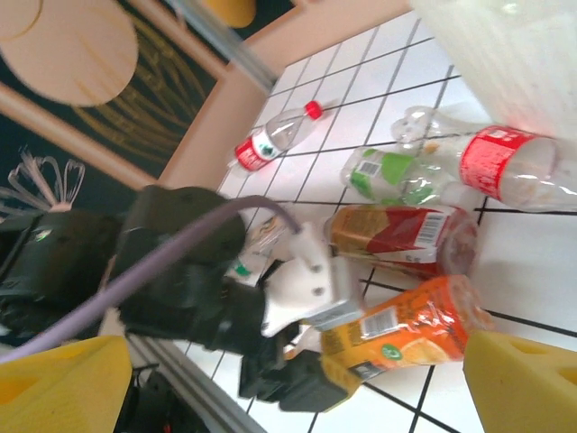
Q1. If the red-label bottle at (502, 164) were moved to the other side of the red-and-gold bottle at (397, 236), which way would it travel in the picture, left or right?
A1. Left

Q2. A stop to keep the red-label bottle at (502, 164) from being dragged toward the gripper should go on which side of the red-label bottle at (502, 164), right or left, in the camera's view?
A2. Left

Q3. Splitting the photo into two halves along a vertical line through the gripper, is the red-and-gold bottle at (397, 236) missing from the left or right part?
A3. Left

